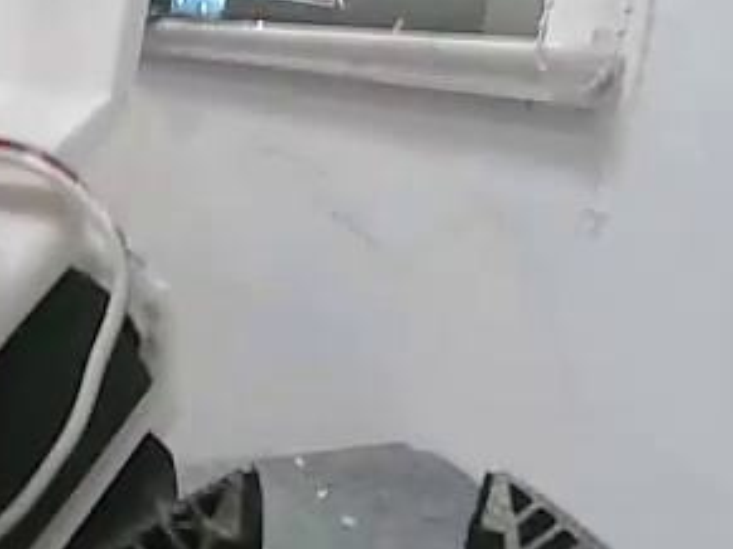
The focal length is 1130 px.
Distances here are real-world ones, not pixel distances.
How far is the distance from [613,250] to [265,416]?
37.3 cm

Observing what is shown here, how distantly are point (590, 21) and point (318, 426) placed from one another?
36.0 centimetres

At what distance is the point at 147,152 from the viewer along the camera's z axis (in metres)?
1.07

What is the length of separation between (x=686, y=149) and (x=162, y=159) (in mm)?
590

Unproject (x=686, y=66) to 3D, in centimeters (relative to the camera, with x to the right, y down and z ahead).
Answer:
(16.0, -10.4, 57.2)

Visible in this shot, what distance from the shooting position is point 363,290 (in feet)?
2.58

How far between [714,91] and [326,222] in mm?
337

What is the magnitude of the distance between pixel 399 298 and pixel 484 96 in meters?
0.15

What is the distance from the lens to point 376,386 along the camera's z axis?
0.78m

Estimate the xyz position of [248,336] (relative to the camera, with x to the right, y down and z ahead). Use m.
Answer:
(-0.095, 0.050, 0.911)

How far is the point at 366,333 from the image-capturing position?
0.78 metres

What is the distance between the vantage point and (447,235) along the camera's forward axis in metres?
0.72

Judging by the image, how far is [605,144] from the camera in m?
0.61

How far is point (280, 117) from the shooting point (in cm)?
88.2

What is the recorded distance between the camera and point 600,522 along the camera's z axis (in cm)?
60.9

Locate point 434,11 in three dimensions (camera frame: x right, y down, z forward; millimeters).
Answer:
(45, -175, 754)

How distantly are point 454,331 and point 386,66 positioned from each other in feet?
0.58

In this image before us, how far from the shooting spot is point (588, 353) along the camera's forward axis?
62.0cm
